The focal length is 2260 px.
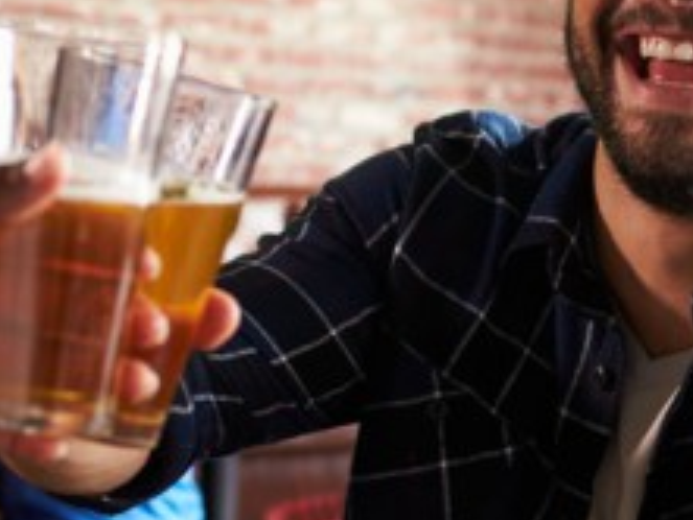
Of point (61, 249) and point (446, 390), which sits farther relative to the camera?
point (446, 390)

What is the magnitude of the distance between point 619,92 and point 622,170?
0.19ft

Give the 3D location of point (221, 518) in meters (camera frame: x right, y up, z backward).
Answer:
(-0.20, -0.41, -3.60)

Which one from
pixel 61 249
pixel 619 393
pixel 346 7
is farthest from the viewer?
pixel 346 7

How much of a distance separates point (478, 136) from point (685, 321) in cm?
24

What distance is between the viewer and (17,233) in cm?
95

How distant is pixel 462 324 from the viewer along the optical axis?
1732 mm

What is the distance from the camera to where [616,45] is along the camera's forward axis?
169 centimetres

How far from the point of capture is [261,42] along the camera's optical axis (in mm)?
5920

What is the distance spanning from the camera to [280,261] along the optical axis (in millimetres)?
1751

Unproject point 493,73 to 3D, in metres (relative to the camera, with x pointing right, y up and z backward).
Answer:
(0.40, 0.52, -6.37)

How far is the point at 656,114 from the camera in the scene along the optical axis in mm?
1650

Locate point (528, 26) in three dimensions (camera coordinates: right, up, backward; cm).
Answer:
(50, 65, -643)

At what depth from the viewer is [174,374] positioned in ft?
3.40

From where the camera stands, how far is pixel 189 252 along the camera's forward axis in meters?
1.03

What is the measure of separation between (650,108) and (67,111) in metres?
0.79

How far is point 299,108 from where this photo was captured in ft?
19.7

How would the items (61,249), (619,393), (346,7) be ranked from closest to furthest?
(61,249) → (619,393) → (346,7)

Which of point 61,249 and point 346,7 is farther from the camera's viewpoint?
point 346,7

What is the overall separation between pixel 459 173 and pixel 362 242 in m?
0.09

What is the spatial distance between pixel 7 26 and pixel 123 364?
0.16 meters

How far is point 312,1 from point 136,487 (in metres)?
4.52
